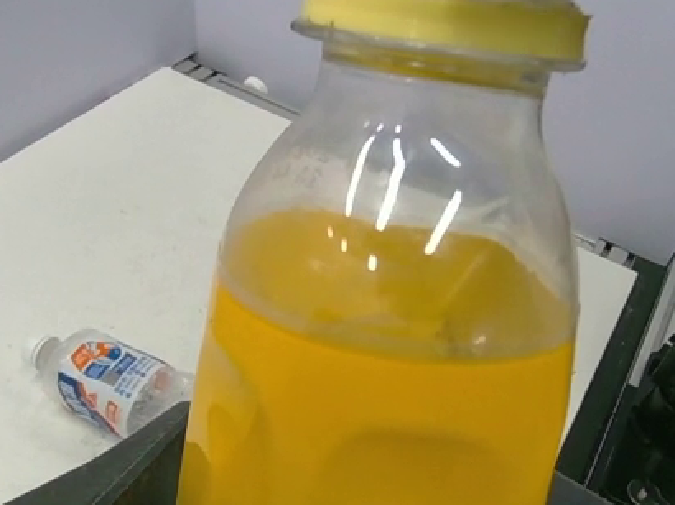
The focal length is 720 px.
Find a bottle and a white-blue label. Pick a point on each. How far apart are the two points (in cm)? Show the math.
Bottle: at (371, 481), depth ≈ 7.8 cm
White-blue label: at (106, 382), depth ≈ 57.0 cm
Gap in the image plane ≈ 20.3 cm
Depth gap = 57.0 - 7.8 = 49.2 cm
Total distance = √(gap in the image plane² + depth gap²) = √(20.3² + 49.2²) = 53.2 cm
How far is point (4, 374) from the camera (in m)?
0.637
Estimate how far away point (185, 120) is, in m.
0.923
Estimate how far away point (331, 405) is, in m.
0.076
